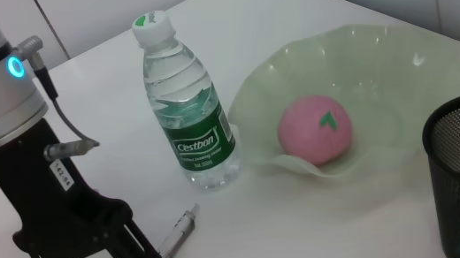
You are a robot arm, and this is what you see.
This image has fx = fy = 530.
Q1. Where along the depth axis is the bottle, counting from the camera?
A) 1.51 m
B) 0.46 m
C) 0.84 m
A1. B)

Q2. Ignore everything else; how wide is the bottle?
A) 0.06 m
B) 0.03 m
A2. A)

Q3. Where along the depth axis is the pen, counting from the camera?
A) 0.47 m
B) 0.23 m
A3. A)

